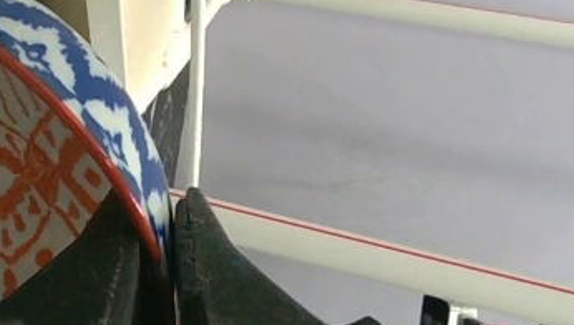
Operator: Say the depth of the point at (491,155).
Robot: 0.812 metres
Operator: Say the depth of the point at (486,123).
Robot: 0.804 metres
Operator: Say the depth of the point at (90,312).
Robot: 0.078 metres
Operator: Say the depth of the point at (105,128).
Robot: 0.109 metres
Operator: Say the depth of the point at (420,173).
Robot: 0.831 metres
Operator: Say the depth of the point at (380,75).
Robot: 0.809 metres
